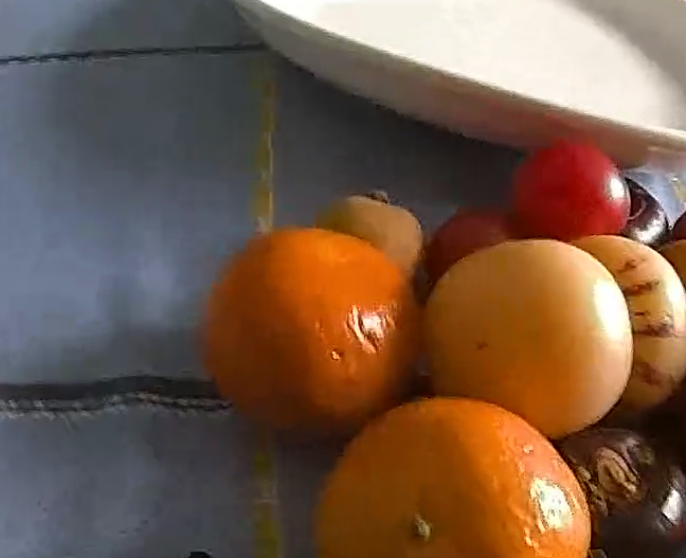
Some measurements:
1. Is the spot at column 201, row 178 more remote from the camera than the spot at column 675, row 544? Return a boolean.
True
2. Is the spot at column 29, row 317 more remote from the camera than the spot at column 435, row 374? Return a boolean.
True
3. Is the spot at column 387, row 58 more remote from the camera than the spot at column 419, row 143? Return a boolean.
False
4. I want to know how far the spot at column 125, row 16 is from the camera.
11.0 inches
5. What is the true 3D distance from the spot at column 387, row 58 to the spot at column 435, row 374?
3.8 inches
